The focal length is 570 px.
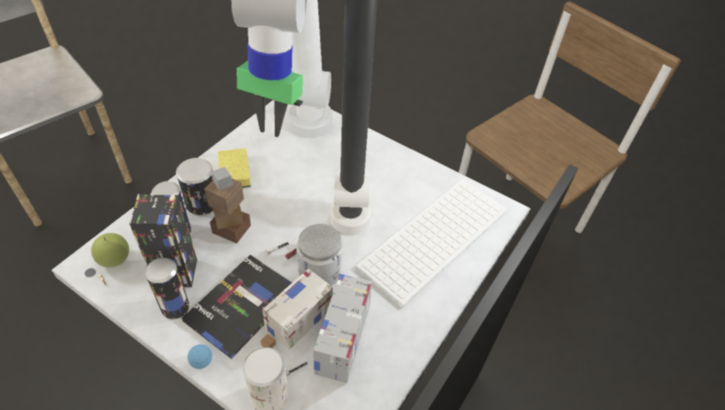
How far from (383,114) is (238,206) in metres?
1.76

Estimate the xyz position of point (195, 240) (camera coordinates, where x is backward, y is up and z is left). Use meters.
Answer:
(-1.200, -0.075, 0.352)

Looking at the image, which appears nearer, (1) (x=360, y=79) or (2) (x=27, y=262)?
(1) (x=360, y=79)

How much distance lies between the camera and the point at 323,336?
3.168 feet

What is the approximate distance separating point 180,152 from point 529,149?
1.52m

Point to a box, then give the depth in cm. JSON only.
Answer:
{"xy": [164, 233], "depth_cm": 99.2}

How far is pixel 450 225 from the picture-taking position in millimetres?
1240

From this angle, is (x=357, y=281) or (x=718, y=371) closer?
(x=357, y=281)

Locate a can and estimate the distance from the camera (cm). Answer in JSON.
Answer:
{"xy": [266, 379], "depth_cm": 88.3}

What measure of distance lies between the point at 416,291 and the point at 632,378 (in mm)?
1244

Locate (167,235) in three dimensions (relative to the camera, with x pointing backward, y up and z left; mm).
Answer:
(-996, -53, 342)

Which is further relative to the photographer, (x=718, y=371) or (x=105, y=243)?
(x=718, y=371)

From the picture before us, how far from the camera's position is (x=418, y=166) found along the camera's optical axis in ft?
4.51

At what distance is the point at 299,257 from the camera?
108.4cm

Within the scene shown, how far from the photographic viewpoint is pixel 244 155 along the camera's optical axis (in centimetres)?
133.0

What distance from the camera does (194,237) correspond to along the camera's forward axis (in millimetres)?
1205

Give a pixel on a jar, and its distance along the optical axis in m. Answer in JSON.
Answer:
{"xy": [321, 252], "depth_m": 1.063}

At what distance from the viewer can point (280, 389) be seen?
91.9cm

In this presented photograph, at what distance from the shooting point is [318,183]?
4.346 ft

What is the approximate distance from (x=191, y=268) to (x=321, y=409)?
1.231 ft

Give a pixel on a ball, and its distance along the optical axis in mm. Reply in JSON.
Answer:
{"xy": [199, 356], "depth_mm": 989}
